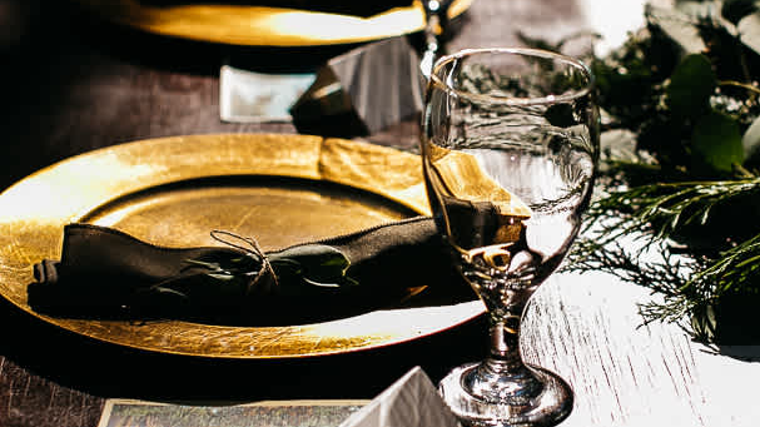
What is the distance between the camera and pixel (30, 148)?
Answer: Roughly 1.53 meters.
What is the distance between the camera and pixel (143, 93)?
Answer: Roughly 1.64 meters.
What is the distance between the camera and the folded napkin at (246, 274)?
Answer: Roughly 1.26 meters.
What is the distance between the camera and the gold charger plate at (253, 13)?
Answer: Roughly 1.74 meters.
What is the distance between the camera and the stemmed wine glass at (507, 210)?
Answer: Roughly 1.18 meters.
